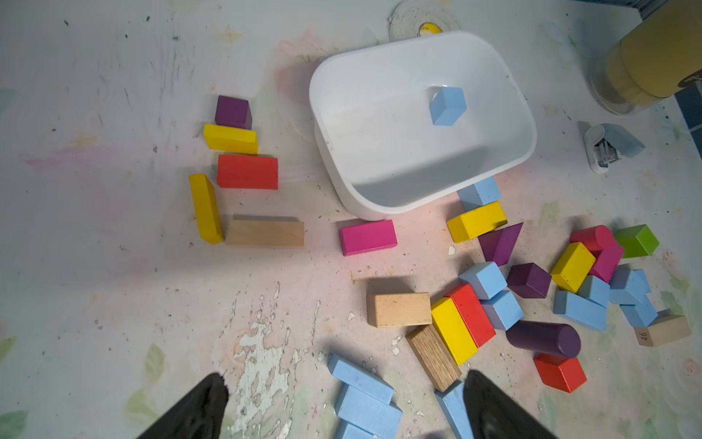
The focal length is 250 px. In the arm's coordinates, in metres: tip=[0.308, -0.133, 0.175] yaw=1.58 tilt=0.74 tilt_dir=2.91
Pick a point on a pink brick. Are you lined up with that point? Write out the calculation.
Pink brick: pixel (371, 236)
Spot straight below the gripper: (308, 328)
Offset right in the image ~ 0.064 m
Offset up in the image ~ 0.087 m
Image right, in the arm's axes = (cos(yaw), sin(yaw)) = (cos(1.58), sin(1.58)) = (-0.009, 1.000)
Image up, in the arm's axes = (-sin(yaw), cos(yaw)) = (-1.000, -0.009)
Move = offset right * image right + offset up * image up = 0.064 * (-0.009, 1.000) + 0.087 * (-1.000, -0.009) = (-0.088, 0.063) m
New position = tip + move = (0.308, -0.133) + (-0.088, 0.063) = (0.220, -0.070) m
Distance to move = sqrt((-0.088)**2 + 0.063**2) = 0.108 m
Lined up (within 0.02 m)? 0.108 >= 0.02, so no
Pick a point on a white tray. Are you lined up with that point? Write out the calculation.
White tray: pixel (396, 162)
Spot straight below the gripper: (308, 328)
Offset right in the image ~ 0.102 m
Offset up in the image ~ 0.181 m
Image right, in the arm's axes = (cos(yaw), sin(yaw)) = (cos(1.58), sin(1.58)) = (-0.009, 1.000)
Image up, in the arm's axes = (-sin(yaw), cos(yaw)) = (-1.000, -0.009)
Move = offset right * image right + offset up * image up = 0.102 * (-0.009, 1.000) + 0.181 * (-1.000, -0.009) = (-0.182, 0.100) m
New position = tip + move = (0.308, -0.133) + (-0.182, 0.100) = (0.126, -0.033) m
Distance to move = sqrt((-0.182)**2 + 0.100**2) = 0.208 m
Lined up (within 0.02 m)? 0.208 >= 0.02, so no
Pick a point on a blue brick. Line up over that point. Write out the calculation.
Blue brick: pixel (349, 374)
Spot straight below the gripper: (308, 328)
Offset right in the image ~ 0.039 m
Offset up in the image ~ -0.037 m
Image right, in the arm's axes = (cos(yaw), sin(yaw)) = (cos(1.58), sin(1.58)) = (-0.009, 1.000)
Image up, in the arm's axes = (-sin(yaw), cos(yaw)) = (-1.000, -0.009)
Move = offset right * image right + offset up * image up = 0.039 * (-0.009, 1.000) + (-0.037) * (-1.000, -0.009) = (0.037, 0.039) m
New position = tip + move = (0.308, -0.133) + (0.037, 0.039) = (0.345, -0.094) m
Distance to move = sqrt(0.037**2 + 0.039**2) = 0.054 m
Lined up before moving (within 0.02 m)? 0.054 >= 0.02, so no
